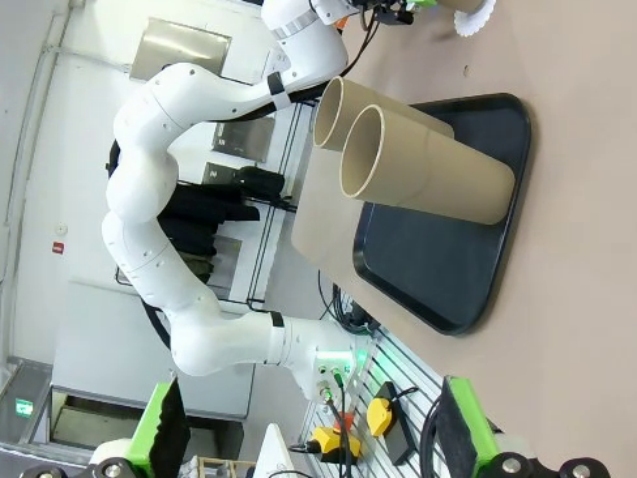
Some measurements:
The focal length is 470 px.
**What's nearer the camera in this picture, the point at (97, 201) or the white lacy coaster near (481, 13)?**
white lacy coaster near (481, 13)

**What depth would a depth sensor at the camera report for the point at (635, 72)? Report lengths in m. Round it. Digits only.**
0.3

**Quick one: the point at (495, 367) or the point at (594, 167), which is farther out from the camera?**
point at (495, 367)

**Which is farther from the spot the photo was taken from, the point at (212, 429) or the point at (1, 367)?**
point at (212, 429)

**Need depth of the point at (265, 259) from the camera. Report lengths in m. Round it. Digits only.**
4.4

